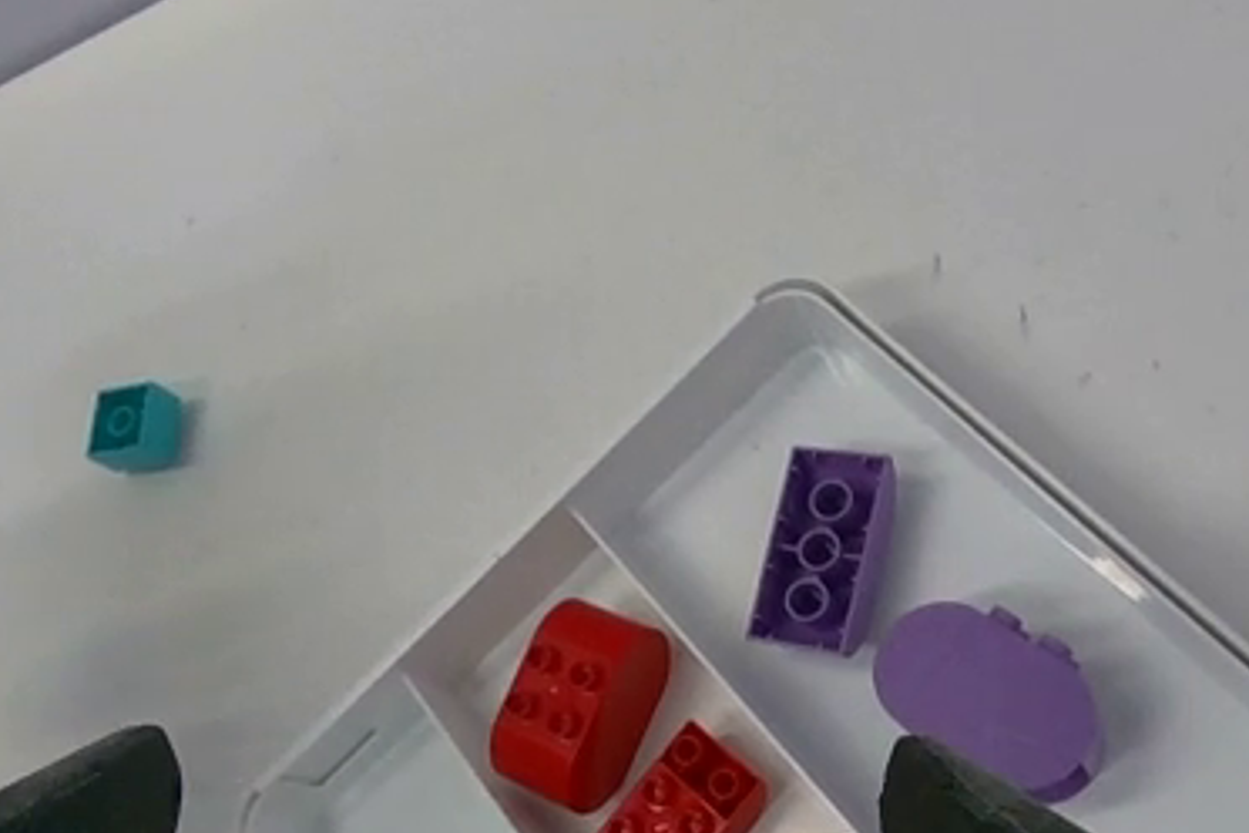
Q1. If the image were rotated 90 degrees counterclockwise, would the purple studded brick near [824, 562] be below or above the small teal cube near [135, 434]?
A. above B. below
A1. A

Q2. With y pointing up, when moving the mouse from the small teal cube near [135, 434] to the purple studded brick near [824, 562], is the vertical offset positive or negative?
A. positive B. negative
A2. B

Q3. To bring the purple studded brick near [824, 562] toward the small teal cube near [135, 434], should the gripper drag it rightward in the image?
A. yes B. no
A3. B

